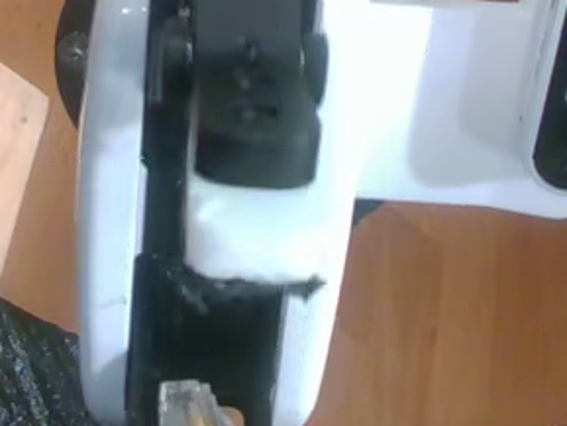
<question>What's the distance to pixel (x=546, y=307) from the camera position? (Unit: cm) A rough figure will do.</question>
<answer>278 centimetres</answer>
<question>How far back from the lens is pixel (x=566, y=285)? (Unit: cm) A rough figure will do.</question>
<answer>288 centimetres</answer>
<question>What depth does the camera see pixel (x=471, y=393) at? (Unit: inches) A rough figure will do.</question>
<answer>97 inches</answer>
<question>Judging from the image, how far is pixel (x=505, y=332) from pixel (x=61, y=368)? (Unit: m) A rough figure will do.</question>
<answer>2.13 metres</answer>
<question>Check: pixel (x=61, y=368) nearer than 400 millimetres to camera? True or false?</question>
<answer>false</answer>
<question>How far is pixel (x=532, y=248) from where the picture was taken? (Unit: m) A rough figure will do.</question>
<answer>2.80 metres</answer>
